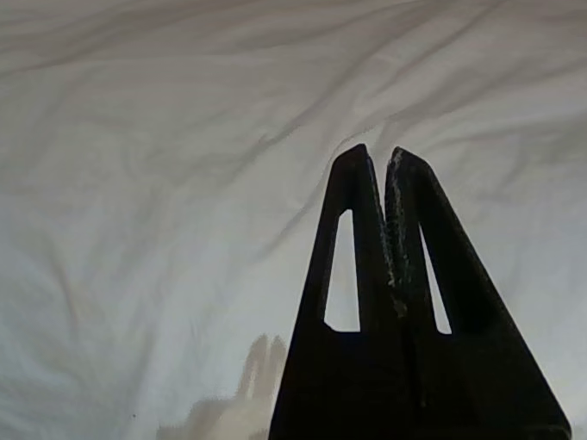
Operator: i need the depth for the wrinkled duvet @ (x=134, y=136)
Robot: 0.454 m
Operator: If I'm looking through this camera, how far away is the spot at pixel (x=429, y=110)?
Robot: 0.447 m
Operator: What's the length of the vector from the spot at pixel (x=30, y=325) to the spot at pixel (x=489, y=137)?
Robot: 0.377 m
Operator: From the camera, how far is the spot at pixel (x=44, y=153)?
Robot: 0.462 m
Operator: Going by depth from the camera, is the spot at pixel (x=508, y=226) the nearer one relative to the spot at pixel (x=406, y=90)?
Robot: Yes
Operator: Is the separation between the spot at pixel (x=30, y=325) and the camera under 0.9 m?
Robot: Yes
